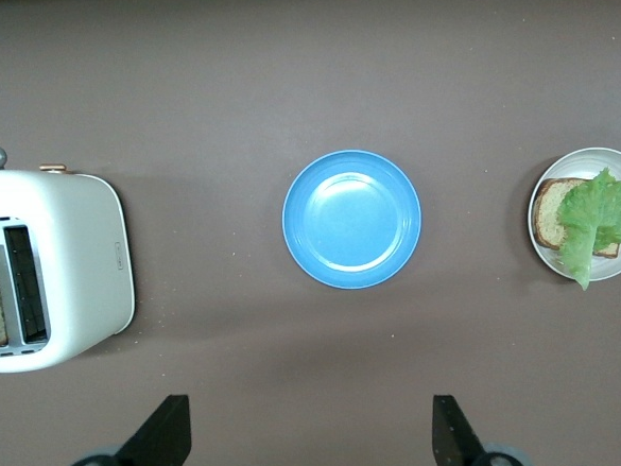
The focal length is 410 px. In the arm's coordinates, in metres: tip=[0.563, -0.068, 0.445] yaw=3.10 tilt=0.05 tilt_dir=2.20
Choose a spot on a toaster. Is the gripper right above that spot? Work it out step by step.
Toaster: pixel (65, 291)
Where the gripper would land: (322, 251)
Error right in the image ~ -0.282 m
Error up in the image ~ -0.016 m
Image right, in the arm's axes = (cos(yaw), sin(yaw)) = (cos(3.10), sin(3.10)) = (-0.999, 0.042)
Image up, in the arm's axes = (-sin(yaw), cos(yaw)) = (-0.042, -0.999)
Move = error right * image right + error up * image up = -0.282 * (-0.999, 0.042) + (-0.016) * (-0.042, -0.999) = (0.282, 0.004) m
Goal = tip + move = (0.563, -0.068) + (0.282, 0.004) = (0.845, -0.064) m
Distance to move = sqrt(0.282**2 + 0.004**2) = 0.282 m
Lined up (within 0.02 m)? 0.282 >= 0.02, so no
